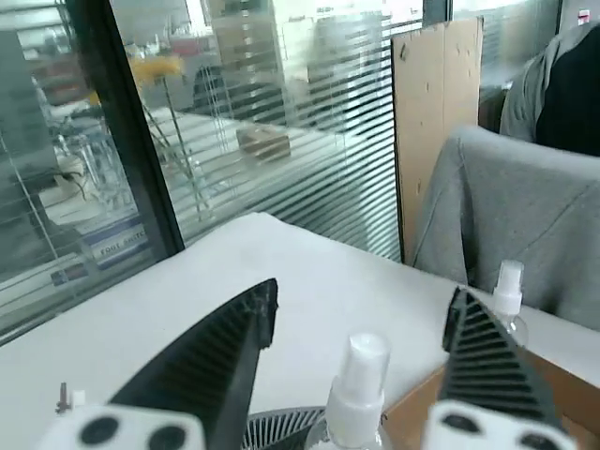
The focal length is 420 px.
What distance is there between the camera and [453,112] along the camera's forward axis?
45.52 inches

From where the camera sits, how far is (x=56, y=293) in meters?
0.704

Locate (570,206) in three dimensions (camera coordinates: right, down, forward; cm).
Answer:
(25.5, -1.8, 41.5)

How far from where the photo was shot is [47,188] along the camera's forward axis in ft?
2.180

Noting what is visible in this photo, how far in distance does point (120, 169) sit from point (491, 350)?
0.728 meters

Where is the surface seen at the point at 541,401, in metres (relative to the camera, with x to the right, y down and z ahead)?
(0.044, 0.034, 0.081)

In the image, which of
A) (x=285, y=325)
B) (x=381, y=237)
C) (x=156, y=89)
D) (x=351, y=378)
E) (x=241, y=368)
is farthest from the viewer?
(x=381, y=237)

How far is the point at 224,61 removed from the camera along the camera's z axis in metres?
0.767

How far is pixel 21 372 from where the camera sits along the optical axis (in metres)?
0.535

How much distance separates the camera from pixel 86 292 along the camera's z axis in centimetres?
73.2

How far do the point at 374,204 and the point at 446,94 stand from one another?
0.345 metres

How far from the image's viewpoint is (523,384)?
8.5 centimetres

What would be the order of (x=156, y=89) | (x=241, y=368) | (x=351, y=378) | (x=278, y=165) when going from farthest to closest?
1. (x=278, y=165)
2. (x=156, y=89)
3. (x=351, y=378)
4. (x=241, y=368)

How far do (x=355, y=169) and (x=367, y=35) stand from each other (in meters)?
0.316

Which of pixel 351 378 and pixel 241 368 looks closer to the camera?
pixel 241 368

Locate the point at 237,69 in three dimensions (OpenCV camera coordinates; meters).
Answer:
(-0.134, -0.289, 0.789)

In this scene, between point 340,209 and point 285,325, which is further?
point 340,209

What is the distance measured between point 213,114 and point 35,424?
54.8cm

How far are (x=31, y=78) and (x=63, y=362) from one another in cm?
39.8

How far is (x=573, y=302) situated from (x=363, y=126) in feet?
2.340

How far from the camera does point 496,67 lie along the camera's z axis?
132.4 cm

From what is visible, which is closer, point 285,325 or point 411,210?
point 285,325

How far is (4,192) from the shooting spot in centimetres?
63.0
